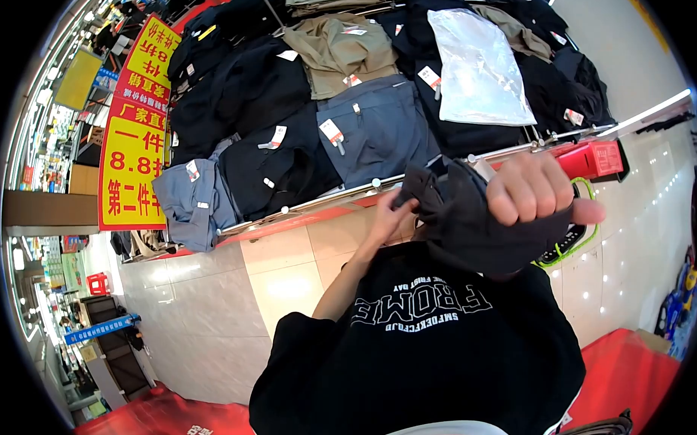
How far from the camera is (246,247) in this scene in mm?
1600

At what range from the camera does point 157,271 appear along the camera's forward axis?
1884 mm

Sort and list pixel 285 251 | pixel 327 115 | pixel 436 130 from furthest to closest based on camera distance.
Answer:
pixel 285 251 > pixel 327 115 > pixel 436 130

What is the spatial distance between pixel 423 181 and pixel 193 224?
2.691 ft

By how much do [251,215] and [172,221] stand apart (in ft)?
1.23

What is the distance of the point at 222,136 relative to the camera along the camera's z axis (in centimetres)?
77.2

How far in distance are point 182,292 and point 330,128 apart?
2192mm

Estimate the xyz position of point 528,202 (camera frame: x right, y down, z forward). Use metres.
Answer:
(0.131, -0.011, 0.132)

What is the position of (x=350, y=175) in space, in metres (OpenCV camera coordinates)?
(0.006, -0.133, 0.740)

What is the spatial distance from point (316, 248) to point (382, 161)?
0.96 m

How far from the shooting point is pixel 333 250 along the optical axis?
5.248 feet

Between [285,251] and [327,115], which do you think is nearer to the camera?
[327,115]

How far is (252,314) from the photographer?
164.7 centimetres

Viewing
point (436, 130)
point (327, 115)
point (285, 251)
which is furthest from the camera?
point (285, 251)

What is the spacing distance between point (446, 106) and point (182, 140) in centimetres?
106.1

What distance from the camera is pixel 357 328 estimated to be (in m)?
0.29

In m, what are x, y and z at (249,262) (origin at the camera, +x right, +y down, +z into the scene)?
(-0.745, 0.335, 1.607)

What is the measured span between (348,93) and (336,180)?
1.005 feet

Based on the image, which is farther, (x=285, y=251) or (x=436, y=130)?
(x=285, y=251)

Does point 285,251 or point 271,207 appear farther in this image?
point 285,251

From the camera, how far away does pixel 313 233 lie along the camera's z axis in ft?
5.14

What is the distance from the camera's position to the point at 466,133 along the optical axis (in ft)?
1.95

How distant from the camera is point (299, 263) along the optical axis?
1528 millimetres
